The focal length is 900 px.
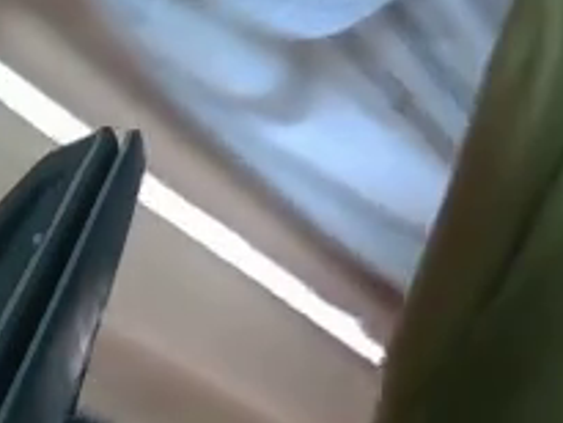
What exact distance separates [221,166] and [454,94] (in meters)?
0.247

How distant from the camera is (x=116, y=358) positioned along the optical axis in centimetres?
84.1

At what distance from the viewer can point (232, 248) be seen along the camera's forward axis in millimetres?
819

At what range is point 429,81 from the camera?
589mm

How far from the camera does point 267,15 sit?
56.3 centimetres

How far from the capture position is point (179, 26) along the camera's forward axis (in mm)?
651

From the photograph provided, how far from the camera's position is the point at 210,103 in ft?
2.333

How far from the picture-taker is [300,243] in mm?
849

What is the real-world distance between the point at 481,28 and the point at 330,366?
493 mm

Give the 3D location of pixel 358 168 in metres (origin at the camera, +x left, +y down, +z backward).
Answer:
(-0.066, -0.036, -0.740)

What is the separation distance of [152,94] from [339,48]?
0.177m

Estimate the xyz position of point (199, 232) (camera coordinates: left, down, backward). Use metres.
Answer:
(0.069, 0.017, -0.796)

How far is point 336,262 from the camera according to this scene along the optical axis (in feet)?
2.882

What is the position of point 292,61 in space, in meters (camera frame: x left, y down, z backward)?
(-0.010, -0.111, -0.661)

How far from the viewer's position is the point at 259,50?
655 millimetres
